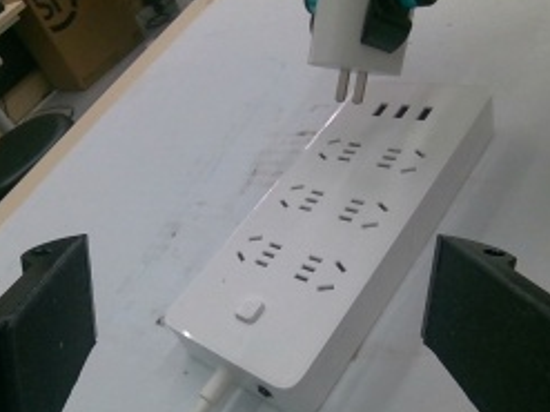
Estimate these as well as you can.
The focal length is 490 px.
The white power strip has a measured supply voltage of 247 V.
How much distance separates the camera from the strip seen at (335, 230)? (Unit: centimetres) -> about 24.8 cm
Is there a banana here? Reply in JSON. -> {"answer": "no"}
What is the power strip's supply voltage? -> The power strip's supply voltage is 247 V.
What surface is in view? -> A white tabletop with some dark scuff marks and a light wooden-looking edge.
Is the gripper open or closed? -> Wide open
